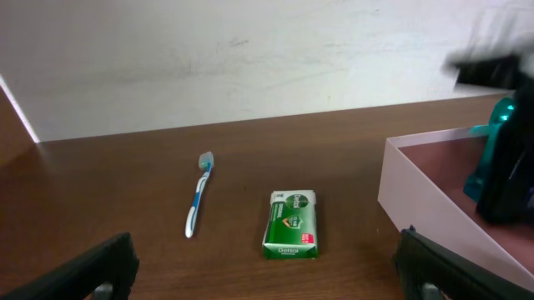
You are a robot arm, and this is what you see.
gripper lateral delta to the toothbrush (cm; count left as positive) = +10.4
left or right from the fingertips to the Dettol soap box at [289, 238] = right
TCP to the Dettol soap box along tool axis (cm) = 14.1
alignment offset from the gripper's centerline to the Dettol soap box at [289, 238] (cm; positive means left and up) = -2.3, -13.3
